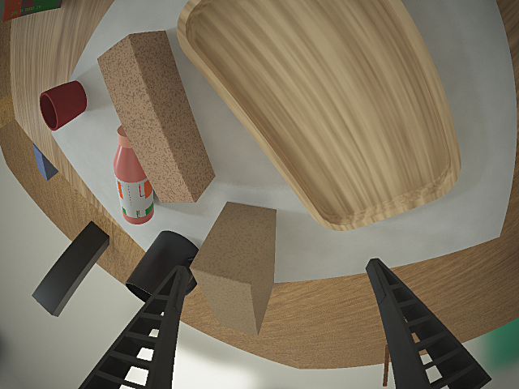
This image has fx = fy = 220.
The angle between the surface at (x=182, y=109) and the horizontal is 90 deg.
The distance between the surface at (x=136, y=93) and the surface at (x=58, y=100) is 6 inches.
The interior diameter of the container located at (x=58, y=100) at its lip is 2 inches.
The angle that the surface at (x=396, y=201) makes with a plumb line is 1 deg.
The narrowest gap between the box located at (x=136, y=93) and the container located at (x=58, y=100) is 4 inches.
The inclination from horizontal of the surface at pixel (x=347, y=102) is 0 deg.
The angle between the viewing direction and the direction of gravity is 42 deg.
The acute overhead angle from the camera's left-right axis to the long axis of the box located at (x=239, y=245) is 88 deg.
